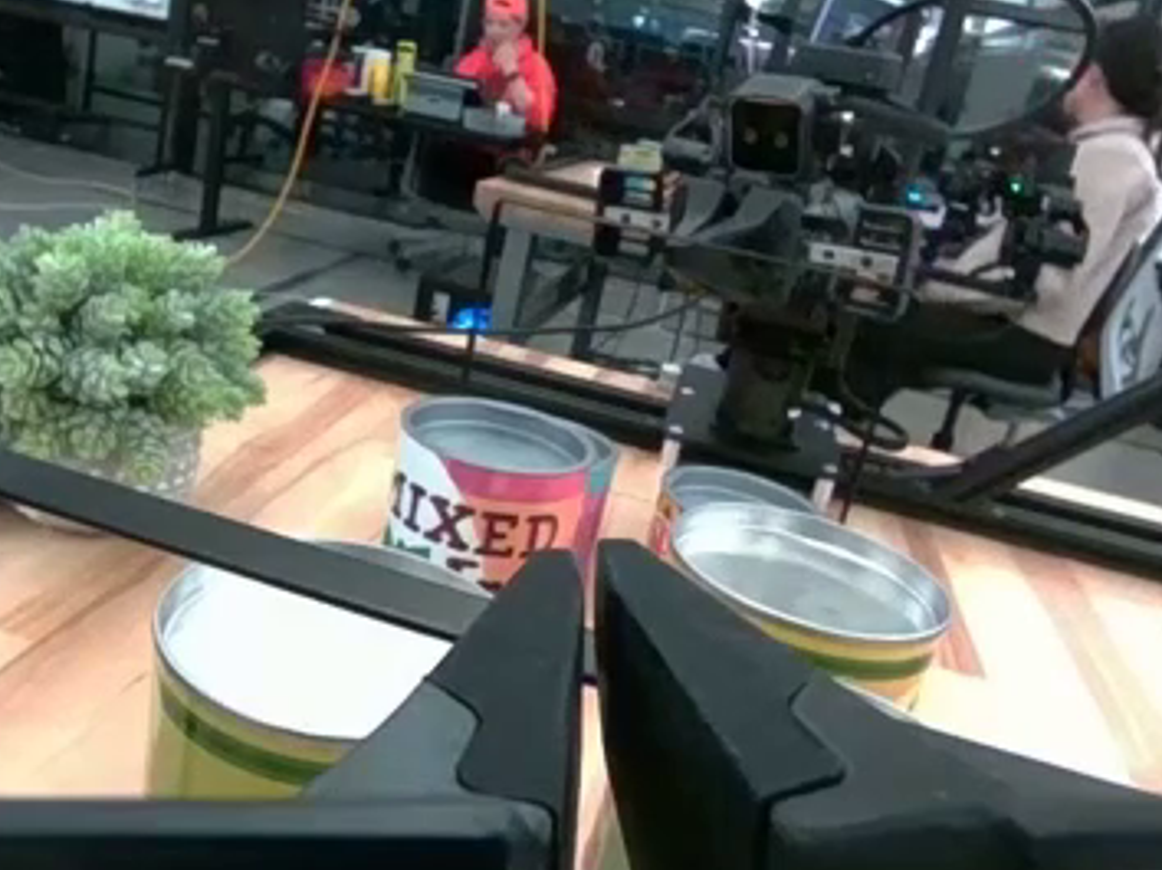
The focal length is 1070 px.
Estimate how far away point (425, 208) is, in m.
4.37
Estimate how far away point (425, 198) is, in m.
4.31
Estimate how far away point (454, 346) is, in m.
0.88
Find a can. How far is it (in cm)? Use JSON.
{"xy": [490, 480], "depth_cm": 26.1}
